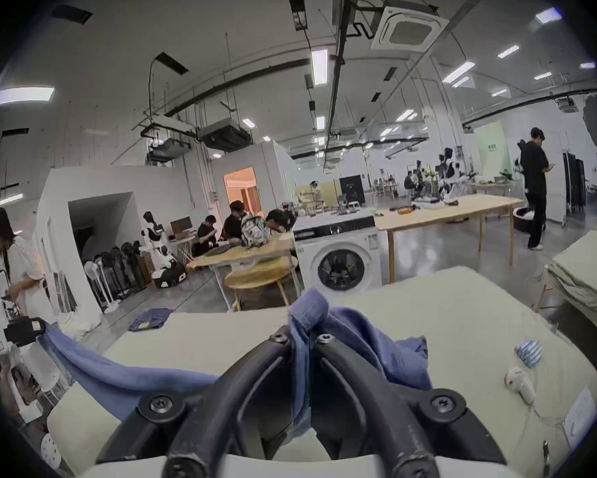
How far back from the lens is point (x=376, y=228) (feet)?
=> 4.1
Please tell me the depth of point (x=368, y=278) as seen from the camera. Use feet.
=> 4.6
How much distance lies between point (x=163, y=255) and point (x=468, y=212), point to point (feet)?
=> 14.9
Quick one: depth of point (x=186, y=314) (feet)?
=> 3.0
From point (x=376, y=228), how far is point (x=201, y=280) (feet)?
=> 10.0
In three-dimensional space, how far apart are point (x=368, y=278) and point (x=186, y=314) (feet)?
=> 4.1
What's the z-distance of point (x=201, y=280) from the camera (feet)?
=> 10.3
